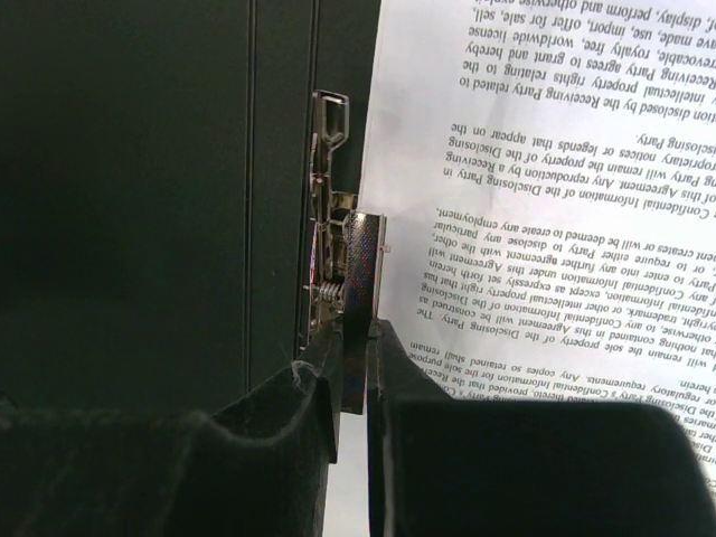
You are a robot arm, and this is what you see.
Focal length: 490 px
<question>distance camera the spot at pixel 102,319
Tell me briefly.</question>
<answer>Its depth is about 8.1in.</answer>
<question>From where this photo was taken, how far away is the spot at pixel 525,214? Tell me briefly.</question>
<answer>I'd estimate 6.0in.</answer>
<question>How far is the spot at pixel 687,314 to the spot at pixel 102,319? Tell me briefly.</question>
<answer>Around 8.7in.</answer>
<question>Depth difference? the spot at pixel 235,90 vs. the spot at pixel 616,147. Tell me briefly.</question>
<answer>Depth difference is 0.8in.</answer>
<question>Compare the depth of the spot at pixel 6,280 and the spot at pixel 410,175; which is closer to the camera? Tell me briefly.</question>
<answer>The spot at pixel 410,175 is closer to the camera.</answer>
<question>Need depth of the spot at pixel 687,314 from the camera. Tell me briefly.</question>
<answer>Roughly 6.0in from the viewpoint.</answer>
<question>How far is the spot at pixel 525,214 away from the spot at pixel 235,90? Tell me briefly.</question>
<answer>~4.0in</answer>
